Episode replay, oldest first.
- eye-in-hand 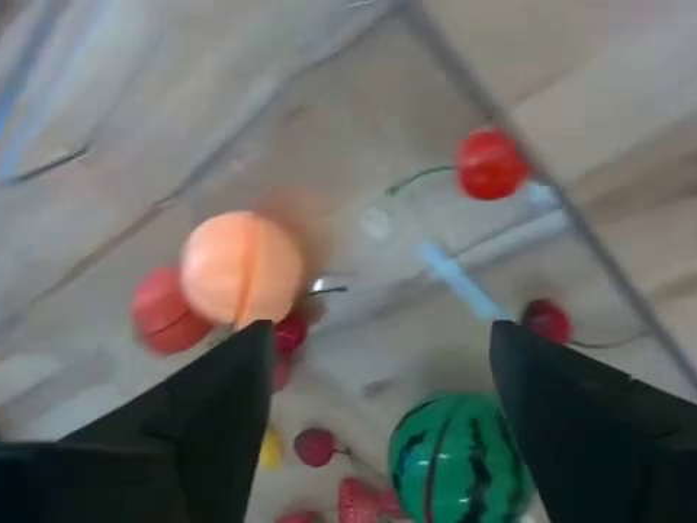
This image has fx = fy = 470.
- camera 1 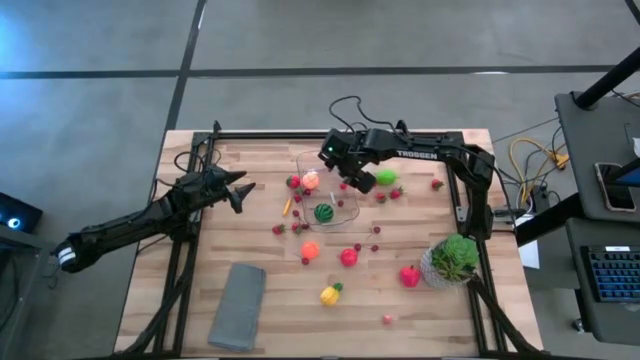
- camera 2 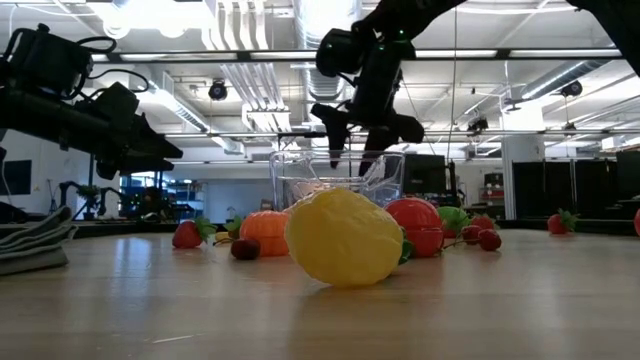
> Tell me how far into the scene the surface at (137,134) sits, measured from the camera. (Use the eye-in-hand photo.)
0.237 m.
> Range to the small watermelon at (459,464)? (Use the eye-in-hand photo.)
0.181 m.
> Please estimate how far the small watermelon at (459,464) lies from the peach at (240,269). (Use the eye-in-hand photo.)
0.114 m.
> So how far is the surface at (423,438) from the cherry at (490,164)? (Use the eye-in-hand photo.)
0.110 m.
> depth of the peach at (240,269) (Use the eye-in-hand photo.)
0.190 m.
